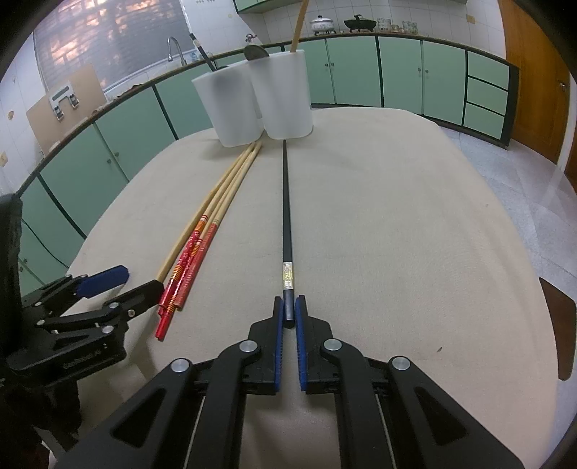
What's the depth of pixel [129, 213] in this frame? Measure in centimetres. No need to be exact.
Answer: ~26 cm
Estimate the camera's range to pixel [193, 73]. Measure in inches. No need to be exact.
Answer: ~41 in
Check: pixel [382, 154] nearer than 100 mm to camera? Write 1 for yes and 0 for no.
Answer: 0
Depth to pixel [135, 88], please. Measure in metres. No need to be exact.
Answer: ~0.82 m
